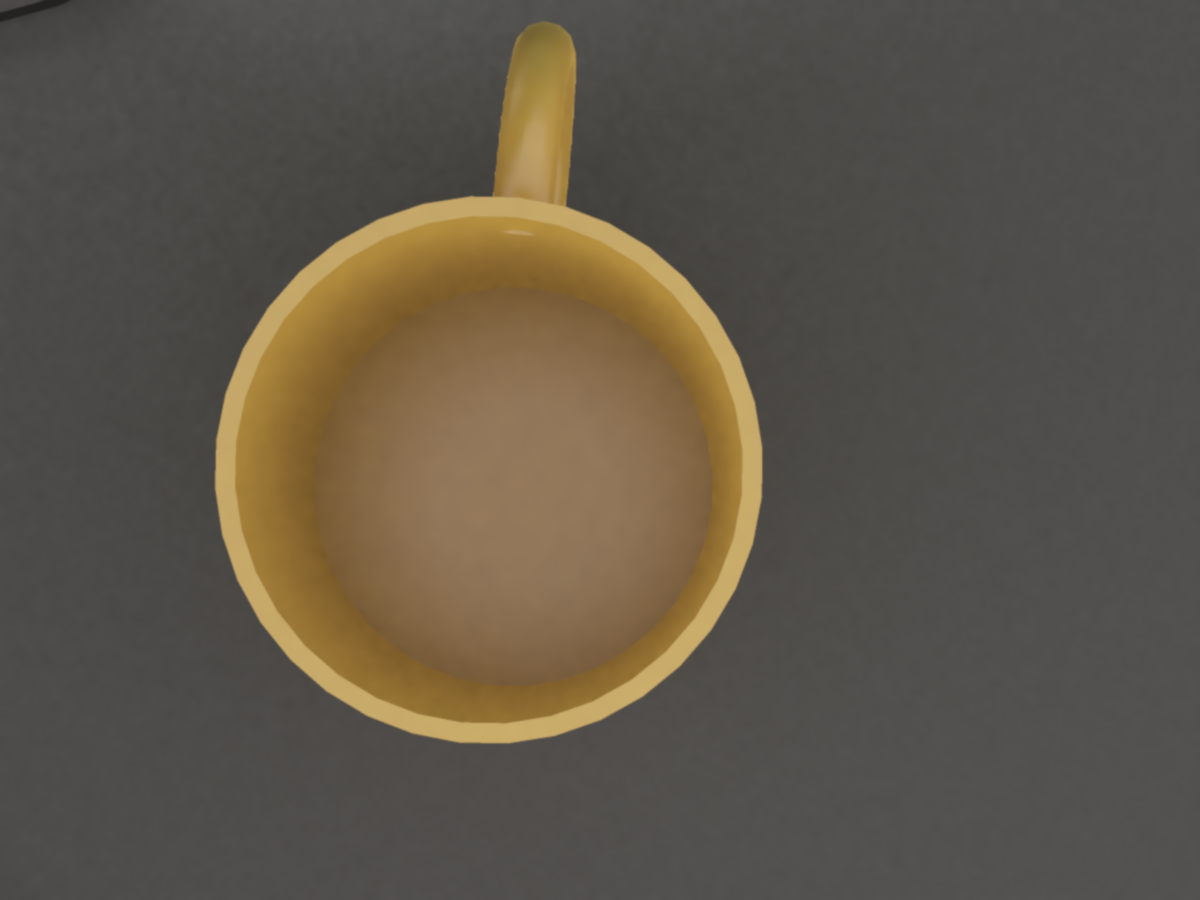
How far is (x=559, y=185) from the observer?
1.361 ft

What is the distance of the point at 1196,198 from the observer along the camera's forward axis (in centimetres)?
44.2

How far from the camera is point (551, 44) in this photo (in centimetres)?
36.6

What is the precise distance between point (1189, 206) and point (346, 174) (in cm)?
16.6

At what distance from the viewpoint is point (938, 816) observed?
1.433 ft

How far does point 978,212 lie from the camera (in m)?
0.442

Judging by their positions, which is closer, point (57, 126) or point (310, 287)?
point (310, 287)

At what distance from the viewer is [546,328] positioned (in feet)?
1.434

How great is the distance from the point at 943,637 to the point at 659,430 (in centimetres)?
6.9

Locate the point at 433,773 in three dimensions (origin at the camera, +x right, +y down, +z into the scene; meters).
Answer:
(-0.032, 0.063, 0.437)

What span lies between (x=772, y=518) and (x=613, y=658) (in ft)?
0.136

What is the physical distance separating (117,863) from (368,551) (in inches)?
3.07

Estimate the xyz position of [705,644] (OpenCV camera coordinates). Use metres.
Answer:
(0.021, 0.038, 0.438)

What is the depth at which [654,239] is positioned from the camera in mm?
442

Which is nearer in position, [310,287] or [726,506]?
[310,287]

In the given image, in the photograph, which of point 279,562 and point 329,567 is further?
point 329,567

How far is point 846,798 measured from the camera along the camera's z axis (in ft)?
1.433

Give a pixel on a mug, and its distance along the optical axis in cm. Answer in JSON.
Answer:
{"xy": [491, 452], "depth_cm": 43.6}
